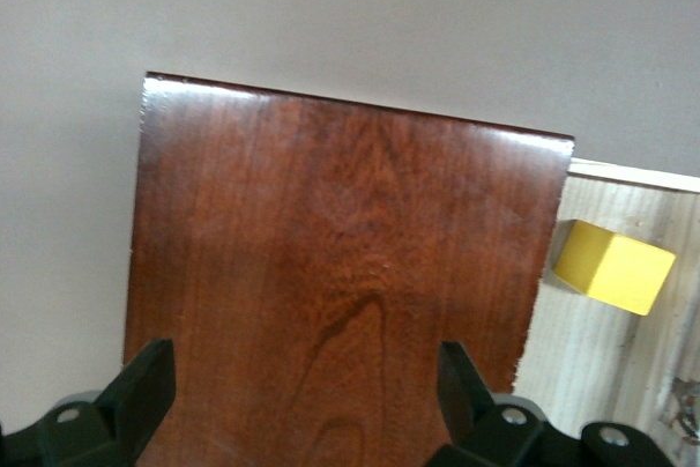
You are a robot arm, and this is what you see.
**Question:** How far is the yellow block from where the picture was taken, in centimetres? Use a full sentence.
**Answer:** The yellow block sits 31.1 cm from the camera.

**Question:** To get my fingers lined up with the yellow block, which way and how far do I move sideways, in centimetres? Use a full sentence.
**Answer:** Laterally, the yellow block lies away from the gripper tips by 21.2 cm right.

